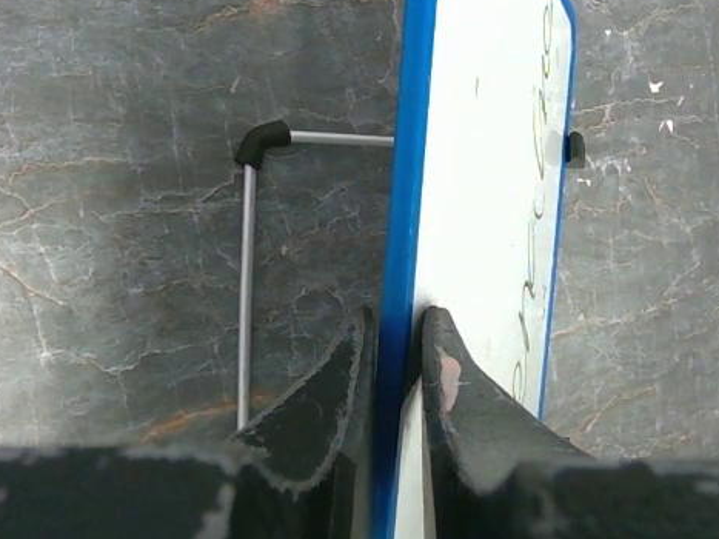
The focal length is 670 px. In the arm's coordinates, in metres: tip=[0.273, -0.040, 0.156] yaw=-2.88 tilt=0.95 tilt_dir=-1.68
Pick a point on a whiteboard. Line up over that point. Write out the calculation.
Whiteboard: at (490, 13)
Going straight down, the gripper lands at: (244, 277)
Error right in the image ~ 0.035 m
Error up in the image ~ 0.078 m
Image right, in the arm's axes = (cos(yaw), sin(yaw)) = (cos(-2.88), sin(-2.88)) = (-0.966, -0.259)
Image up, in the arm's axes = (-sin(yaw), cos(yaw)) = (0.259, -0.966)
Move = error right * image right + error up * image up = 0.035 * (-0.966, -0.259) + 0.078 * (0.259, -0.966) = (-0.014, -0.084) m
Target = tip + move = (0.273, -0.040) + (-0.014, -0.084) = (0.259, -0.124) m
Length of the move = sqrt((-0.014)**2 + (-0.084)**2) = 0.085 m
Lined up before moving (within 0.02 m)? 0.085 >= 0.02, so no
